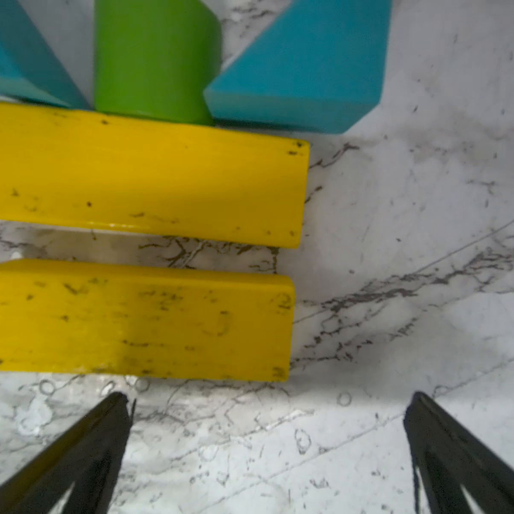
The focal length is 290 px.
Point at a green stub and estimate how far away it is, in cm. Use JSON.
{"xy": [156, 38], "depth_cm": 7.3}
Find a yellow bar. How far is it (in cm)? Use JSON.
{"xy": [70, 168], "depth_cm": 7.7}
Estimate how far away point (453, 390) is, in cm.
11.1
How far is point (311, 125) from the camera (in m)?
0.09
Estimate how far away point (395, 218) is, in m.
0.10
